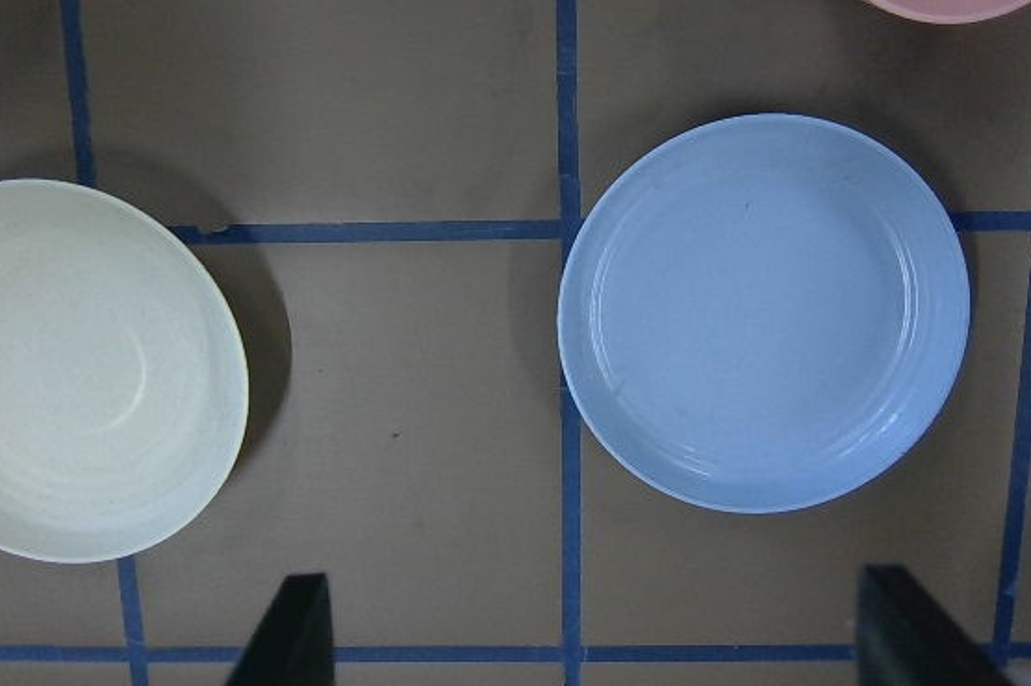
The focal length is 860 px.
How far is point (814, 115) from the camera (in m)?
0.429
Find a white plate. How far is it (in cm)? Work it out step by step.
Pixel: (67, 371)
Opposite edges: (89, 188), (89, 562)
Span in pixels = 562 - 188 = 374 px
Actual span ≈ 20.0 cm
Depth = focal length · actual span / span in pixels = 860 · 20.0 / 374 = 46.0 cm
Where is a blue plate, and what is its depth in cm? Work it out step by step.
Pixel: (763, 312)
Opposite edges: (617, 461), (910, 167)
Span in pixels = √((910 - 617)² + (461 - 167)²) = 415 px
Actual span ≈ 20.3 cm
Depth = focal length · actual span / span in pixels = 860 · 20.3 / 415 = 42.1 cm
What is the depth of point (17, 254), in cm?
44.0
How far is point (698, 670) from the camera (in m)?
0.485
